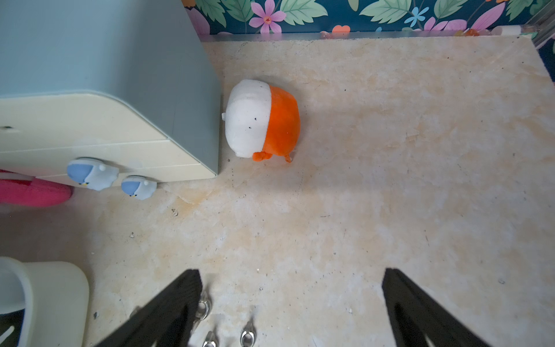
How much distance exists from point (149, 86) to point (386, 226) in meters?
0.270

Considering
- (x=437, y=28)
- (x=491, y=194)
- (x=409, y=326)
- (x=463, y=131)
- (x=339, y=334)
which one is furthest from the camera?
(x=437, y=28)

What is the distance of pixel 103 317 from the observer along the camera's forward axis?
214 millimetres

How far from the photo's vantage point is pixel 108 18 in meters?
0.114

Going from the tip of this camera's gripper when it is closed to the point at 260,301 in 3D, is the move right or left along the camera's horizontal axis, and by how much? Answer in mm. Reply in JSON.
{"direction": "left", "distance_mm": 26}

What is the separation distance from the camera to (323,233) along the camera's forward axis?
0.238m

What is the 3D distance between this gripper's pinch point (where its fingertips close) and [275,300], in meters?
0.149

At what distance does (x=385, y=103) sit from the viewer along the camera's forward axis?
29.2cm

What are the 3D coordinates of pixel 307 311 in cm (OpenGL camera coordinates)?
(2.6, -14.5, -21.5)

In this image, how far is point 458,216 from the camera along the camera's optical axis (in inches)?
9.60

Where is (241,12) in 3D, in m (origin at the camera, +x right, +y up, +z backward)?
(-0.069, 0.241, -0.317)

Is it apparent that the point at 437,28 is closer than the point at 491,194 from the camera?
No

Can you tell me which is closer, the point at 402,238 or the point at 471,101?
the point at 402,238

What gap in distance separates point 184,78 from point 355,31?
0.327 metres

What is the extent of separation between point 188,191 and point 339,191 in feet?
0.644

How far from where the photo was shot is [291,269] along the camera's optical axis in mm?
227

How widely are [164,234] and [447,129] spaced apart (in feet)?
1.328

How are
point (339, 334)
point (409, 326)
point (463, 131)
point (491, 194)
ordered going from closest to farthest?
point (409, 326), point (339, 334), point (491, 194), point (463, 131)

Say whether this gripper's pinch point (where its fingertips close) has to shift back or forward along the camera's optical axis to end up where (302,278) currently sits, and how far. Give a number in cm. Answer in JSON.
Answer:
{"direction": "forward", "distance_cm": 12.9}

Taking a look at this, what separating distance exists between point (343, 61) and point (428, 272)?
297mm

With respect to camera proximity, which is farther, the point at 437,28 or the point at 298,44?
the point at 437,28

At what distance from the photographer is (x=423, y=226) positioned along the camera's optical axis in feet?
0.788

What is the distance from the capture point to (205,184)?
255 millimetres

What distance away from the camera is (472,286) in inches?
8.69

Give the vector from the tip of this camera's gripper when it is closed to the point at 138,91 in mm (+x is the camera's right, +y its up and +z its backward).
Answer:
(-91, 96, -25)

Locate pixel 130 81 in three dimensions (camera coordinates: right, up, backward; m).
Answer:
(-0.091, 0.049, -0.115)

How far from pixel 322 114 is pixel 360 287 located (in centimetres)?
21.3
